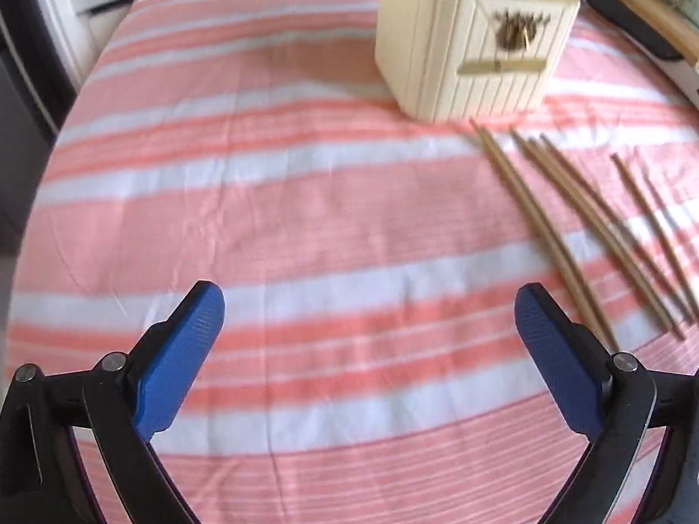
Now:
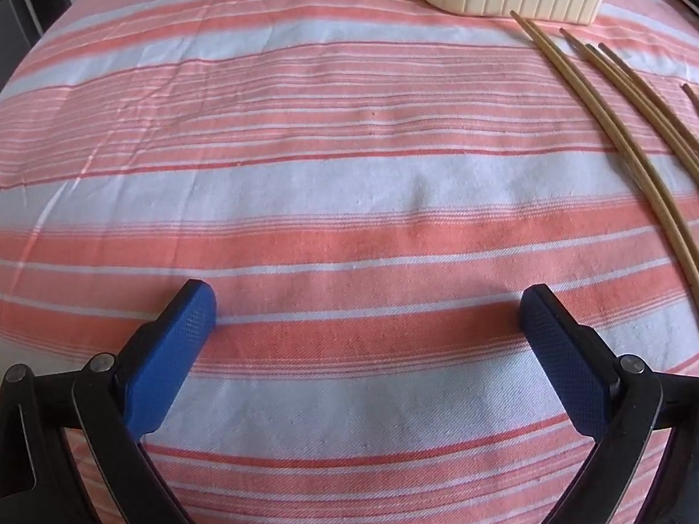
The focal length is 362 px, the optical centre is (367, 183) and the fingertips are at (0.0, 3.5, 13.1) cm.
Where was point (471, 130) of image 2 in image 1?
[438, 238]
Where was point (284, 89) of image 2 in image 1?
[312, 217]
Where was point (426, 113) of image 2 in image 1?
[408, 229]
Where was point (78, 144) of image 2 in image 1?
[156, 260]
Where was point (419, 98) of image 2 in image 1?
[403, 218]
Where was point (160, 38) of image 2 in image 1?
[196, 157]
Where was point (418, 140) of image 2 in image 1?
[404, 249]
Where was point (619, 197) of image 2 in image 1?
[538, 272]
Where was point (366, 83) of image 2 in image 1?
[367, 207]
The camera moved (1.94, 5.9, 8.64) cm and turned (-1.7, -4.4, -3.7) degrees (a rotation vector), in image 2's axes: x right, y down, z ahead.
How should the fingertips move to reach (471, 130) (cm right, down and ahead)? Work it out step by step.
Match in image 1: (438, 238)
Lens distortion: small
Corrected for the turn = (438, 238) rotated by (1.7, 4.4, 3.7) degrees = (464, 233)
Shift in y = 233 - 130 = 103 px
Pixels from centre = 233 - 183 = 50 px
Depth = (focal length · move down - pixels from centre · move ahead) / shift = (362 · 5.9 - 50 · 8.64) / 103 = (2135.8 - 432) / 103 = 1703.8 / 103 = 16.5 cm
Right of the camera = (x - centre x) · depth / focal length = (471 - 367) · 16.5 / 362 = 4.7 cm
Down from the camera = (y - centre y) · depth / focal length = (130 - 183) · 16.5 / 362 = -2.4 cm
Offset = (right, down, depth) - fingertips = (4.7, -2.4, 16.5) - (0.0, 3.5, 13.1) = (4.7, -5.9, 3.4) cm
Between the fingers? no
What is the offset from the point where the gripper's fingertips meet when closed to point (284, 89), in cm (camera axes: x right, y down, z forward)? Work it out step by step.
Match in image 1: (312, 217)
Lens distortion: small
Corrected for the turn = (312, 217) rotated by (1.7, 4.4, 3.7) degrees = (339, 203)
Shift in y = 203 - 89 = 114 px
Pixels from centre = 203 - 183 = 20 px
Depth = (focal length · move down - pixels from centre · move ahead) / shift = (362 · 5.9 - 20 · 8.64) / 114 = (2135.8 - 172.8) / 114 = 1963 / 114 = 17.2 cm
Right of the camera ≈ -4.1 cm
Down from the camera ≈ -4.7 cm
Offset = (right, down, depth) - fingertips = (-4.1, -4.7, 17.2) - (0.0, 3.5, 13.1) = (-4.1, -8.2, 4.1) cm
Between the fingers? no
